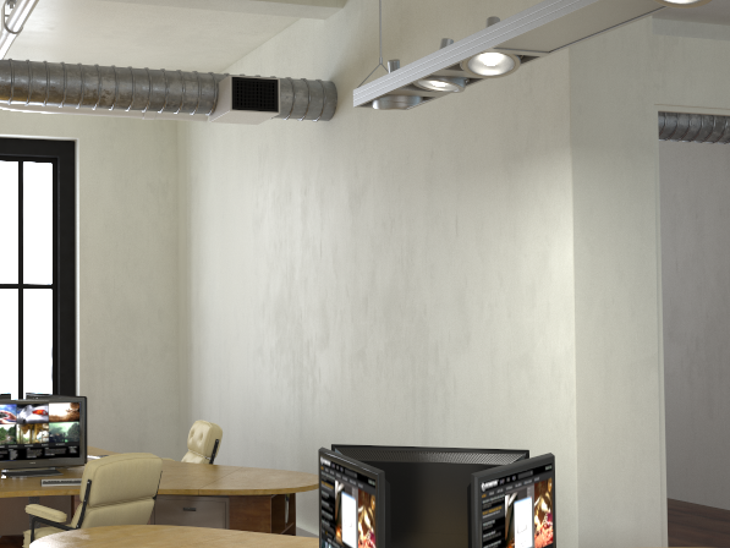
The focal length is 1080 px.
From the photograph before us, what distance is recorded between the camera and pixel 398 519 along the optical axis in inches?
181

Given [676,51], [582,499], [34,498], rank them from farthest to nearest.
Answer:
[34,498] > [676,51] > [582,499]

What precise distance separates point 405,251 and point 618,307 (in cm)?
184

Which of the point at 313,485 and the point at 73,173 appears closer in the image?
the point at 313,485

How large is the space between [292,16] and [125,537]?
191 inches

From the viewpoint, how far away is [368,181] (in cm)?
821

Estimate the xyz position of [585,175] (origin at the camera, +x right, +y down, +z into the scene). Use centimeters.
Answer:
(115, -53, 620)

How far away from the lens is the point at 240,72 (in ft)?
34.7

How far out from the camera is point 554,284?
6.27m

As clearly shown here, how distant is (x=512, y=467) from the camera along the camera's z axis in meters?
4.09

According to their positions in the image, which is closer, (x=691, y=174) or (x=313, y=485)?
(x=313, y=485)

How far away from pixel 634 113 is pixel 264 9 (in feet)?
10.9

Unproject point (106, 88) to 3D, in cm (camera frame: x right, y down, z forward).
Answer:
(-189, -137, 782)

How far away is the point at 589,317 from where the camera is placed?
6169 mm

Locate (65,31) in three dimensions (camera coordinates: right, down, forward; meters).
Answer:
(-2.62, -2.15, 9.30)

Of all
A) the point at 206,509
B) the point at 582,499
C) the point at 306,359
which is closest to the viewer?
the point at 582,499

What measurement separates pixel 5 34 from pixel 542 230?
4209mm

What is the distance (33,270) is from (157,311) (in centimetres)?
824

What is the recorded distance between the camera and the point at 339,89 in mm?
8659

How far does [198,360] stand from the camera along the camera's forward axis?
456 inches

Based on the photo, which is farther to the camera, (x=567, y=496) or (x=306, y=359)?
(x=306, y=359)

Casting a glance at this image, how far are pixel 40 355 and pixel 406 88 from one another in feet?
51.7

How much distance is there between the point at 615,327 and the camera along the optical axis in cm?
624
